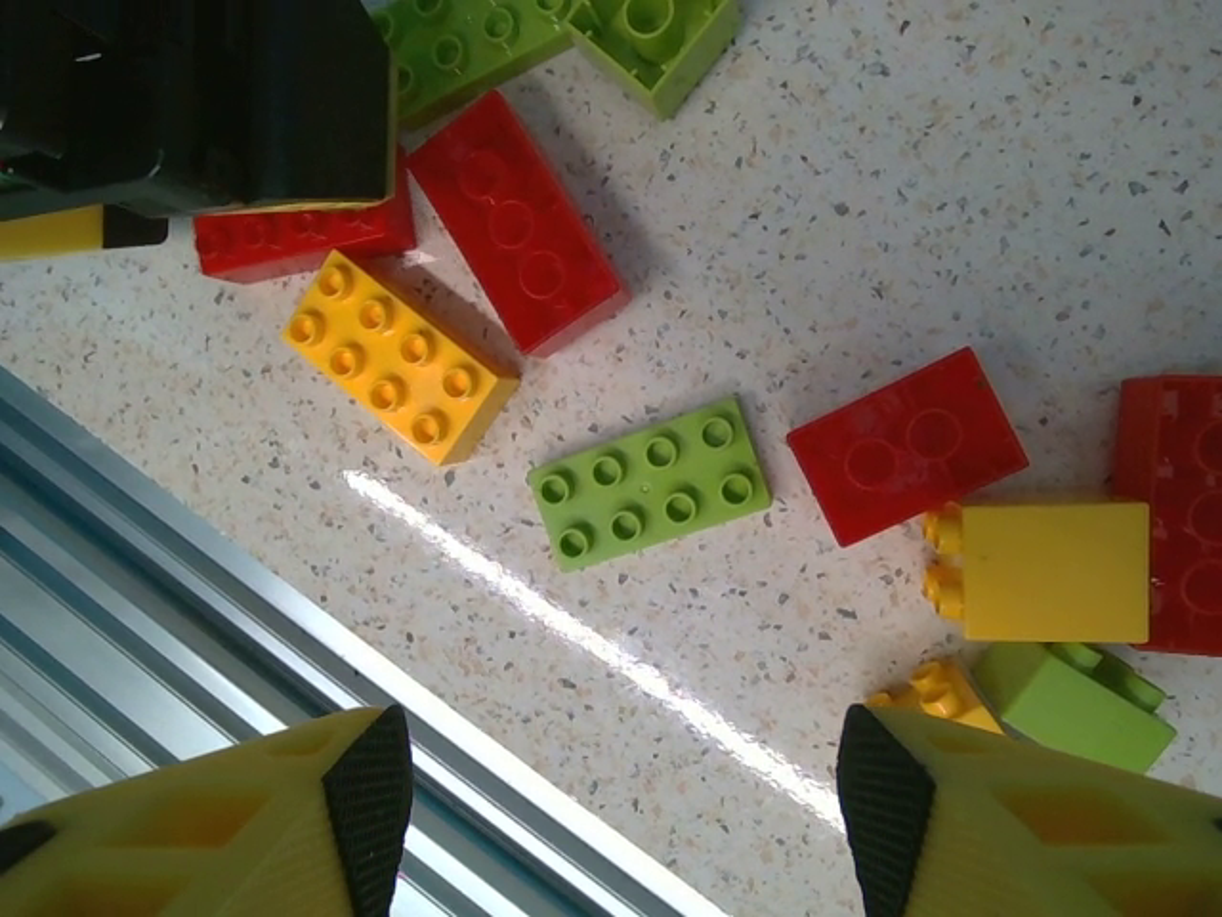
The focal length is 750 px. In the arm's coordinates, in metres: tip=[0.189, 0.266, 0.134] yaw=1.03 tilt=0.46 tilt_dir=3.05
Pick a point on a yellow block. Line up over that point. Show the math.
Yellow block: pixel (1051, 572)
Spot straight below the gripper: (716, 564)
Offset right in the picture ≈ 0.078 m
Offset up in the picture ≈ 0.006 m
Picture right, in the arm's axes = (cos(yaw), sin(yaw)) = (cos(1.03), sin(1.03)) = (0.515, 0.857)
Picture up, in the arm's axes = (-sin(yaw), cos(yaw)) = (-0.857, 0.515)
Move = offset right * picture right + offset up * picture up = 0.078 * (0.515, 0.857) + 0.006 * (-0.857, 0.515) = (0.035, 0.070) m
Goal = tip + move = (0.189, 0.266) + (0.035, 0.070) = (0.224, 0.336) m
Length of the move = sqrt(0.035^2 + 0.070^2) = 0.078 m
Lined up already (within 0.02 m)? 0.078 >= 0.02, so no
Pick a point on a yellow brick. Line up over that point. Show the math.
Yellow brick: pixel (440, 392)
Spot straight below the gripper: (716, 564)
Offset right in the picture ≈ -0.073 m
Offset up in the picture ≈ 0.050 m
Picture right, in the arm's axes = (cos(yaw), sin(yaw)) = (cos(1.03), sin(1.03)) = (0.515, 0.857)
Picture up, in the arm's axes = (-sin(yaw), cos(yaw)) = (-0.857, 0.515)
Move = offset right * picture right + offset up * picture up = -0.073 * (0.515, 0.857) + 0.050 * (-0.857, 0.515) = (-0.080, -0.037) m
Goal = tip + move = (0.189, 0.266) + (-0.080, -0.037) = (0.109, 0.229) m
Length of the move = sqrt((-0.080)^2 + (-0.037)^2) = 0.088 m
Lined up already (within 0.02 m)? 0.088 >= 0.02, so no
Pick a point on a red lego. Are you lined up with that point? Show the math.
Red lego: pixel (905, 449)
Spot straight below the gripper: (716, 564)
Offset right in the picture ≈ 0.049 m
Offset up in the picture ≈ 0.034 m
Picture right, in the arm's axes = (cos(yaw), sin(yaw)) = (cos(1.03), sin(1.03)) = (0.515, 0.857)
Picture up, in the arm's axes = (-sin(yaw), cos(yaw)) = (-0.857, 0.515)
Move = offset right * picture right + offset up * picture up = 0.049 * (0.515, 0.857) + 0.034 * (-0.857, 0.515) = (-0.004, 0.060) m
Goal = tip + move = (0.189, 0.266) + (-0.004, 0.060) = (0.185, 0.326) m
Length of the move = sqrt((-0.004)^2 + 0.060^2) = 0.060 m
Lined up (within 0.02 m)? 0.060 >= 0.02, so no
